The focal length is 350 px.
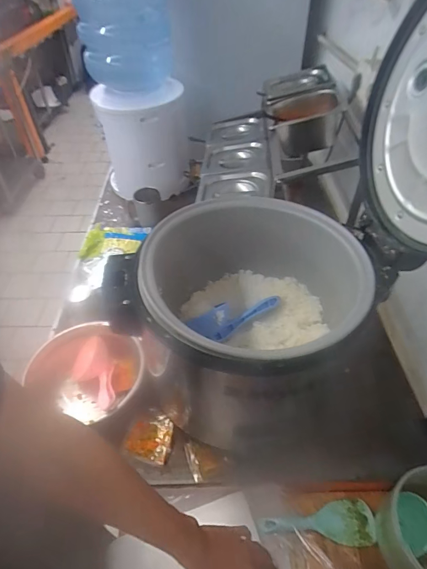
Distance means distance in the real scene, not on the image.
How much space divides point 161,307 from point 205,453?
0.33 m

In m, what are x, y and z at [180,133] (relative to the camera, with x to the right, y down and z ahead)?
(-0.097, -0.438, 1.026)

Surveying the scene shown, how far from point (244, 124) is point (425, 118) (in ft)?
2.10

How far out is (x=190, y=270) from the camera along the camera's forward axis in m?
0.73

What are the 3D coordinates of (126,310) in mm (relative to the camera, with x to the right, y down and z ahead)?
(-127, 37, 516)

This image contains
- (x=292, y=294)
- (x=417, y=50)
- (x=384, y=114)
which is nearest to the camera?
(x=417, y=50)

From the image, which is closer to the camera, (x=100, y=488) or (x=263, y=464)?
(x=100, y=488)

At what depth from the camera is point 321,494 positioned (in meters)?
0.64

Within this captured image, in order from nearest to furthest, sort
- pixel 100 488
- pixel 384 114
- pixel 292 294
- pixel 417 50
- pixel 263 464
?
pixel 100 488 < pixel 417 50 < pixel 384 114 < pixel 263 464 < pixel 292 294

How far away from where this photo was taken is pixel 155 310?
1.579ft

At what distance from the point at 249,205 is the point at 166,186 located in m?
0.65

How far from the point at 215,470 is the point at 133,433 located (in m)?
0.17

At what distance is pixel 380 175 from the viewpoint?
562mm

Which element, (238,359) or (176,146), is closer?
(238,359)

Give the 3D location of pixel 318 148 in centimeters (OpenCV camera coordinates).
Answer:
(25.7, -33.3, 86.4)

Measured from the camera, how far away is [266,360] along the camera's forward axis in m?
0.43

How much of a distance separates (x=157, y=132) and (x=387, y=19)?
2.008ft

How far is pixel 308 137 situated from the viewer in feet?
2.73

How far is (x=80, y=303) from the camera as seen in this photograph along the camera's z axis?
816 mm

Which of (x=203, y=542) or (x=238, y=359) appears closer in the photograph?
(x=238, y=359)

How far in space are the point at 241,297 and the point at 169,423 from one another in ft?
0.94

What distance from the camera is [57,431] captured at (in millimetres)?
376

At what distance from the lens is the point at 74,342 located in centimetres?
75.8
